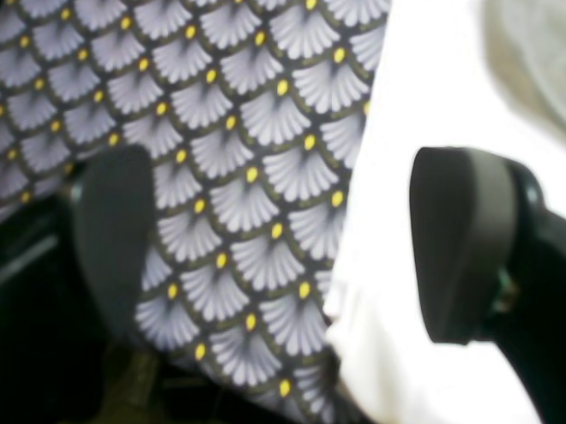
more distant of the patterned table cover at (208,62) / the surface at (544,293):
the patterned table cover at (208,62)
viewer distance to the surface at (165,146):
21.6 centimetres
the surface at (537,325) range from camera:
7.5 centimetres
the surface at (298,39) camera depth:
20.4 centimetres
true distance the surface at (165,146) to the patterned table cover at (208,62):
4.3 centimetres
